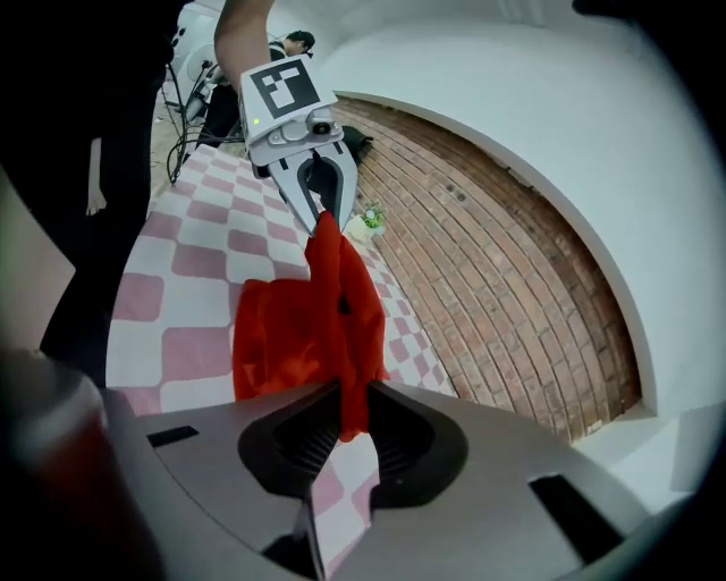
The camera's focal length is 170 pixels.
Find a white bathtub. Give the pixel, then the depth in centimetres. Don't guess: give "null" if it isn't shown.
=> null
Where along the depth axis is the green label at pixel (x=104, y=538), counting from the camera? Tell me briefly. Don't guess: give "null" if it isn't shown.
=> null
